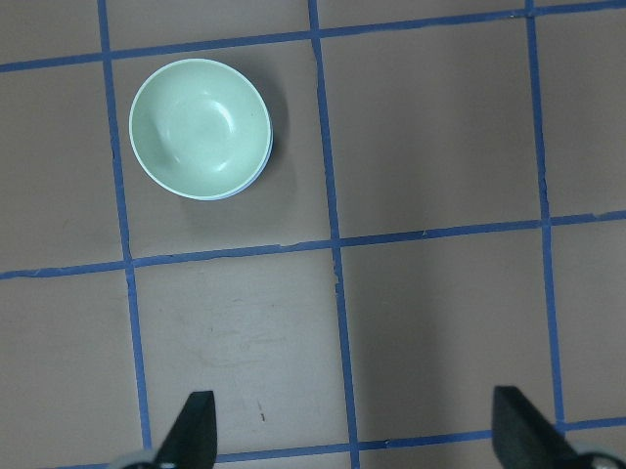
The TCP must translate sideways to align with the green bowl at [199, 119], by 5.8 inches left.
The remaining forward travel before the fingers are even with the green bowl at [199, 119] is 14.4 inches.
